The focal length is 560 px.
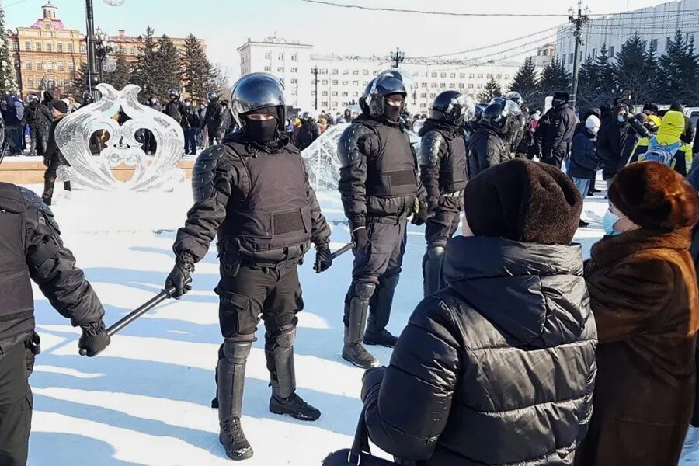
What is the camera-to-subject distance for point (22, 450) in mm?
2152

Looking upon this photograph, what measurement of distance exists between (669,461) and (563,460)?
926mm

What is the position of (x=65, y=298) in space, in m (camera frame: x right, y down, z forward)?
(-1.20, 0.28, 2.38)

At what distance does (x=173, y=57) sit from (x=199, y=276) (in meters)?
41.5

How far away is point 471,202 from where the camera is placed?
149 centimetres

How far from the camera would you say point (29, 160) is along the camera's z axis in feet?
43.0

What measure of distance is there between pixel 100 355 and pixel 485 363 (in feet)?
12.6

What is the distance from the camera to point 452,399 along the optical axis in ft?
4.85

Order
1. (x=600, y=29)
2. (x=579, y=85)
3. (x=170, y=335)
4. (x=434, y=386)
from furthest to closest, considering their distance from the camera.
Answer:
(x=600, y=29), (x=579, y=85), (x=170, y=335), (x=434, y=386)

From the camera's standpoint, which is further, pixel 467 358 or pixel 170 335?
pixel 170 335

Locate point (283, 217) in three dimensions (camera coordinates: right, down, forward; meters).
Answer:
(-0.38, -0.09, 3.18)

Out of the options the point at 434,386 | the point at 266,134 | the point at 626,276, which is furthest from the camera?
the point at 266,134

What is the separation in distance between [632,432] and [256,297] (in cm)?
194

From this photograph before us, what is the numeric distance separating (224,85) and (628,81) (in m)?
51.6

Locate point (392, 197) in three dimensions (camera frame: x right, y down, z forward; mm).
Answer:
(332, -272, 4344)

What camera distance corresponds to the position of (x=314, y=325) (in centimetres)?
520

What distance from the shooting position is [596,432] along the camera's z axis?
2219 mm

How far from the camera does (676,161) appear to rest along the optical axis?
24.3 feet

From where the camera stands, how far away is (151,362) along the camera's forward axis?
434 centimetres

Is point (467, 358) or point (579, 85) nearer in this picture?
point (467, 358)

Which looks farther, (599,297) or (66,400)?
(66,400)

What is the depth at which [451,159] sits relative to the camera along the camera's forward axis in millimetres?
5207

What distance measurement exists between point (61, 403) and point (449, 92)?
160 inches
